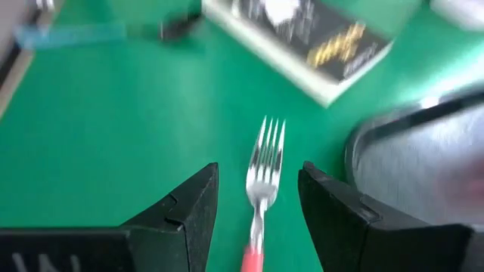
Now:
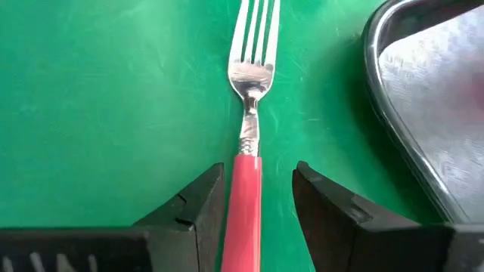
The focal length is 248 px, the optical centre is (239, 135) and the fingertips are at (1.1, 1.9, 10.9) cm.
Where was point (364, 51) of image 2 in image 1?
[345, 155]
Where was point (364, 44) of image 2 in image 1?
[345, 151]
